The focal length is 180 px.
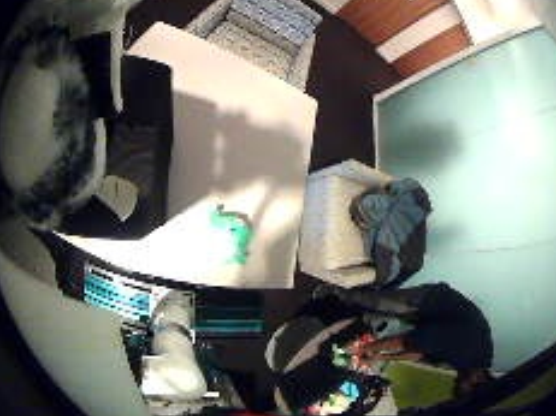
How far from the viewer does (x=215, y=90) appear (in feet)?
1.740

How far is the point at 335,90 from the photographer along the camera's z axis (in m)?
1.931

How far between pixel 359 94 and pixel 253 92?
240.9 centimetres

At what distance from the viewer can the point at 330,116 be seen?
1.843 m

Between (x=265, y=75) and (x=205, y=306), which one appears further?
(x=265, y=75)

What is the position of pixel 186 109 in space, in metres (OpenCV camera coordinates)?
(-0.303, -0.295, 0.491)

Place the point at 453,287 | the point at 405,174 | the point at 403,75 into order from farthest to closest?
the point at 403,75
the point at 405,174
the point at 453,287

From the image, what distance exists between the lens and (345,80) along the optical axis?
2050 mm

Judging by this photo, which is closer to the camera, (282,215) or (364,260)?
(282,215)

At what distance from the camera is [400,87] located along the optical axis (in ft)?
5.845

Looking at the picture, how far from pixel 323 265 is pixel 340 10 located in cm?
438.2

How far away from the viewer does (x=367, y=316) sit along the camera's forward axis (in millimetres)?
1628

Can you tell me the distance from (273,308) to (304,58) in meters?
1.887

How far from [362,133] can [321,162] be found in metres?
0.944

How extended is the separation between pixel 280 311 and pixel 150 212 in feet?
4.843

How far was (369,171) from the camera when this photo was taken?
3.724 feet

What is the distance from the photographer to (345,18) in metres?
2.167

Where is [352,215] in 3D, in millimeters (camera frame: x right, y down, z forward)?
(516, 63, 1202)

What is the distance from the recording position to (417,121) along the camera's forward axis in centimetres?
162.4

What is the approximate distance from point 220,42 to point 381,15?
362.4 cm

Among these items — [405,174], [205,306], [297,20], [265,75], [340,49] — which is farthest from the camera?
[340,49]

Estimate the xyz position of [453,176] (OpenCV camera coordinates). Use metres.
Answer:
(1.715, -0.226, 1.243)

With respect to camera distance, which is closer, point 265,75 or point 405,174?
point 265,75
